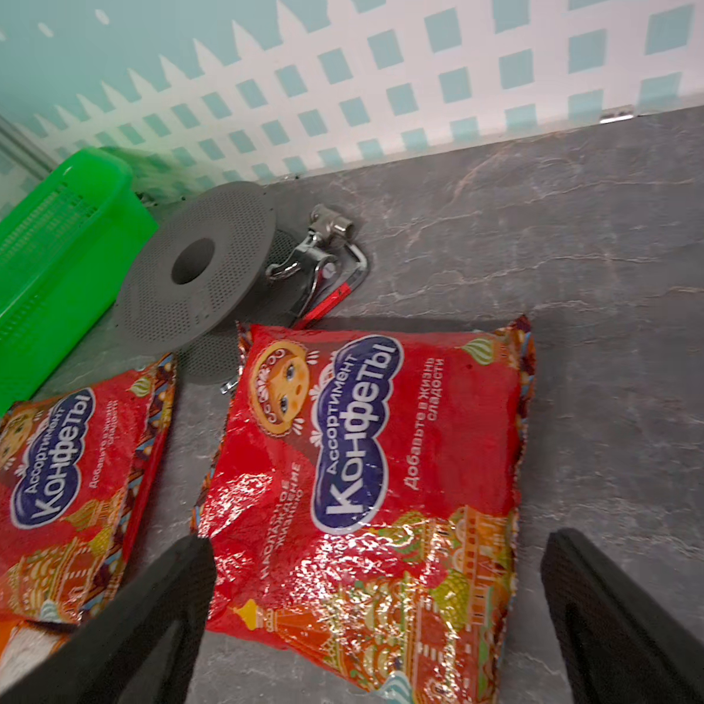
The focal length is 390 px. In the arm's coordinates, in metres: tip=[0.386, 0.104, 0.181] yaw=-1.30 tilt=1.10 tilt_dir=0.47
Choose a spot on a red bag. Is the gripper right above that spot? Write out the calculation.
Red bag: pixel (356, 507)
Where the gripper would land: (478, 600)
Error right in the picture ≈ -0.060 m
Error up in the picture ≈ 0.043 m
Picture right, in the arm's axes = (cos(yaw), sin(yaw)) = (cos(-1.30), sin(-1.30)) = (0.267, -0.964)
Picture up, in the arm's axes = (-sin(yaw), cos(yaw)) = (0.964, 0.267)
Move = error right * picture right + error up * picture up = -0.060 * (0.267, -0.964) + 0.043 * (0.964, 0.267) = (0.025, 0.069) m
Target = tip + move = (0.386, 0.104) + (0.025, 0.069) = (0.411, 0.173) m
Length of the move = sqrt(0.025^2 + 0.069^2) = 0.073 m
Lined up (within 0.02 m)? 0.073 >= 0.02, so no
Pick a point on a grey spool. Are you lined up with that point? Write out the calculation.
Grey spool: pixel (196, 284)
Where the gripper would land: (478, 600)
Error right in the picture ≈ -0.228 m
Error up in the picture ≈ 0.243 m
Picture right, in the arm's axes = (cos(yaw), sin(yaw)) = (cos(-1.30), sin(-1.30)) = (0.267, -0.964)
Picture up, in the arm's axes = (-sin(yaw), cos(yaw)) = (0.964, 0.267)
Move = error right * picture right + error up * picture up = -0.228 * (0.267, -0.964) + 0.243 * (0.964, 0.267) = (0.173, 0.285) m
Target = tip + move = (0.386, 0.104) + (0.173, 0.285) = (0.559, 0.389) m
Length of the move = sqrt(0.173^2 + 0.285^2) = 0.333 m
Lined up (within 0.02 m)? 0.333 >= 0.02, so no
